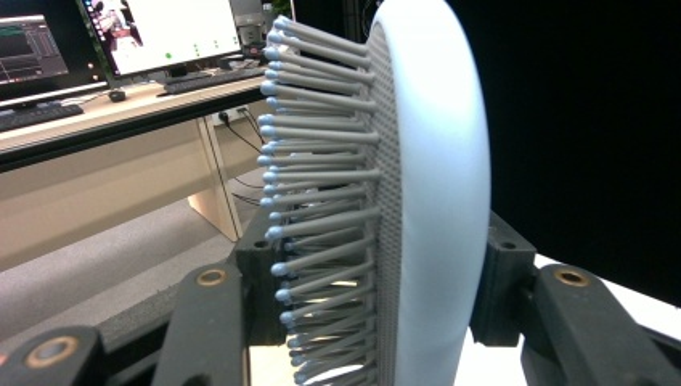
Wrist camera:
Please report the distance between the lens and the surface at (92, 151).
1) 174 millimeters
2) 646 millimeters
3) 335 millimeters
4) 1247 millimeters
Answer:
4) 1247 millimeters
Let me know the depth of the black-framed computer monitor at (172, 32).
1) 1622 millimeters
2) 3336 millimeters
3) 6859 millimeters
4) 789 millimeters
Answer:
1) 1622 millimeters
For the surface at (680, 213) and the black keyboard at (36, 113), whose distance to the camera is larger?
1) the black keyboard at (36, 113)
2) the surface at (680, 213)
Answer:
1) the black keyboard at (36, 113)
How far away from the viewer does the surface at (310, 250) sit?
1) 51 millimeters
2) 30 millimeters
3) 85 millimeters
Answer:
3) 85 millimeters
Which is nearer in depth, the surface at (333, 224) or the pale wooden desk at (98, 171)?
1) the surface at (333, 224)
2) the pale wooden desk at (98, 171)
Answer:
1) the surface at (333, 224)
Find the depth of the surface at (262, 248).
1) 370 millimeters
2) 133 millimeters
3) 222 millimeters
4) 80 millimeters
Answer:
4) 80 millimeters
